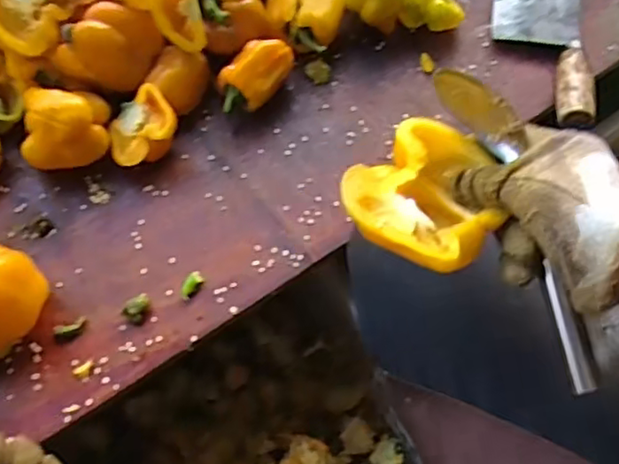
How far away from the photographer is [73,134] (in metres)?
0.536

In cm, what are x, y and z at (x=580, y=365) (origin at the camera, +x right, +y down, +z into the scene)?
(15.6, 7.7, 35.8)

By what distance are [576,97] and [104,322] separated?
0.456m

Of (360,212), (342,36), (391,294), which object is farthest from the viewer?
(342,36)

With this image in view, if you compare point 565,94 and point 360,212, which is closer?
point 360,212

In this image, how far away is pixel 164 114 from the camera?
544mm

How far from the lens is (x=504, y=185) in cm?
35.1

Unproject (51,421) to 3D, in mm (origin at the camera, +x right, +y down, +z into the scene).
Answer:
(-192, 142, 464)

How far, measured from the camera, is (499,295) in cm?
38.7

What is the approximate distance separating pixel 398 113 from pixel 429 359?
259mm

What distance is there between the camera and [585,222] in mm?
314

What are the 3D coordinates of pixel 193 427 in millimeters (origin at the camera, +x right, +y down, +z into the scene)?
(-127, 213, 679)

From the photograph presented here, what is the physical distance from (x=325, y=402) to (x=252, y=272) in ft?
0.830

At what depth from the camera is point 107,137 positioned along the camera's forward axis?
560 millimetres

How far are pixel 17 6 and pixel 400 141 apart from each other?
1.172 feet

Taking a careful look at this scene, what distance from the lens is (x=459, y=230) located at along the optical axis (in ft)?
1.159

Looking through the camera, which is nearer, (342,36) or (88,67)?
(88,67)

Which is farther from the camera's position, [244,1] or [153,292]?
[244,1]

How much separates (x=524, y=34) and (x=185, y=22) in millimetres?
335

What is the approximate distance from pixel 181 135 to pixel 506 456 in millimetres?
391

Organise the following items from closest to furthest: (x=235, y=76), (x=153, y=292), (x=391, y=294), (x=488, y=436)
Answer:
(x=488, y=436) → (x=391, y=294) → (x=153, y=292) → (x=235, y=76)

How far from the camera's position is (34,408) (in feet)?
1.537

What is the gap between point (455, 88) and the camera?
14.40 inches
